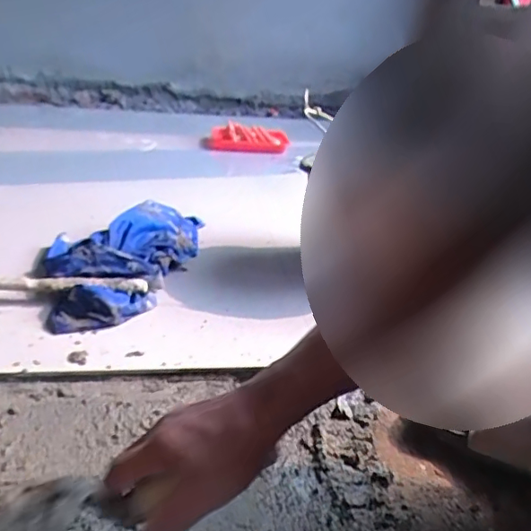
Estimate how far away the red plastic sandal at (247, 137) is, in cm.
175.4
